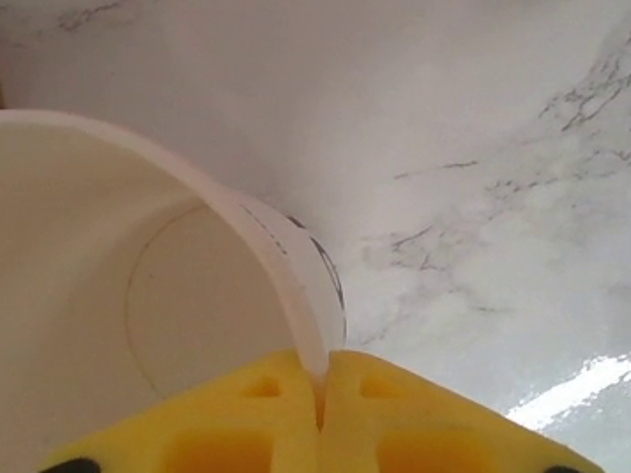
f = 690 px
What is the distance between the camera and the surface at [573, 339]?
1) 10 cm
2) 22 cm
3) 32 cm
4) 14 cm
2
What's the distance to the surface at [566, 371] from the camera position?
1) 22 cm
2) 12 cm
1
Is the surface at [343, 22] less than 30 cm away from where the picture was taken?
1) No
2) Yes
2
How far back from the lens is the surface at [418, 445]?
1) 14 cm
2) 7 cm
2
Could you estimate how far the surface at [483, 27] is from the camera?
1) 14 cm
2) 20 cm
2
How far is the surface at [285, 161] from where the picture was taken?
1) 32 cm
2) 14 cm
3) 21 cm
3
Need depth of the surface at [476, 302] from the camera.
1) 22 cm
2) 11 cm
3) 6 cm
1
